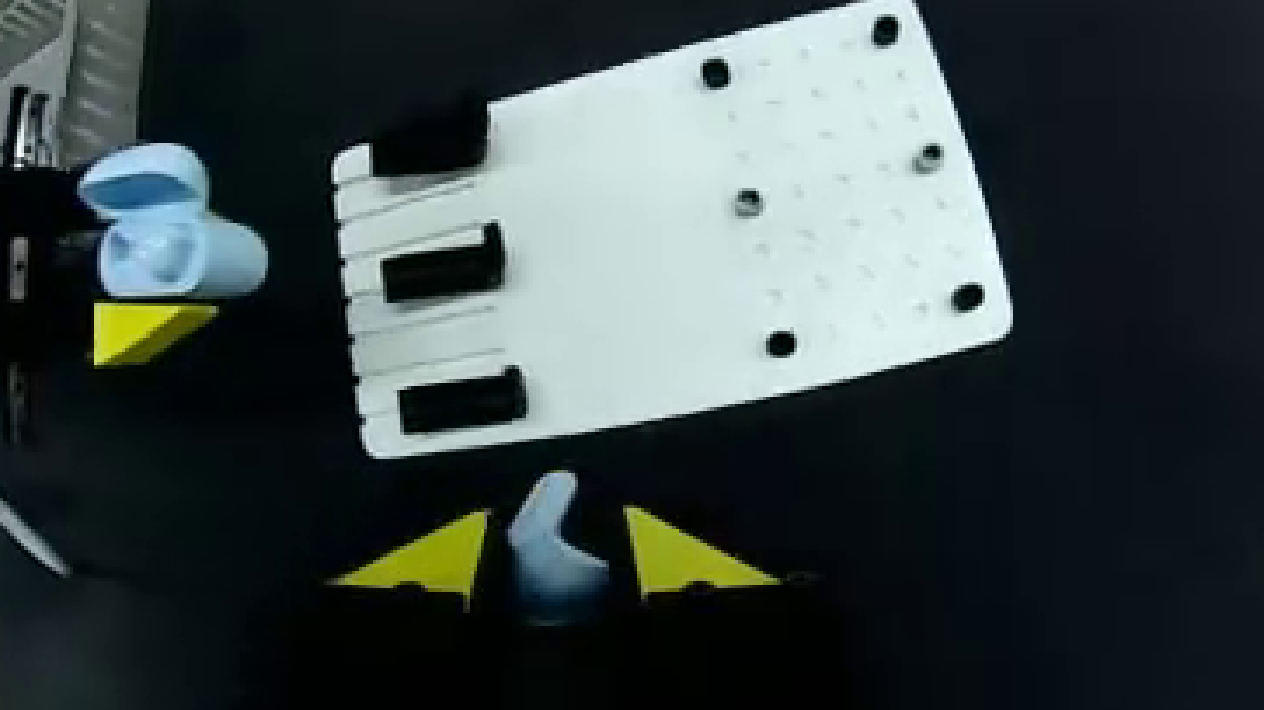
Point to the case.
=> 165,227
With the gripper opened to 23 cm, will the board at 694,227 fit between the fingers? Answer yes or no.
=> Yes
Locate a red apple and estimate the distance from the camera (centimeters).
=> Not in this picture
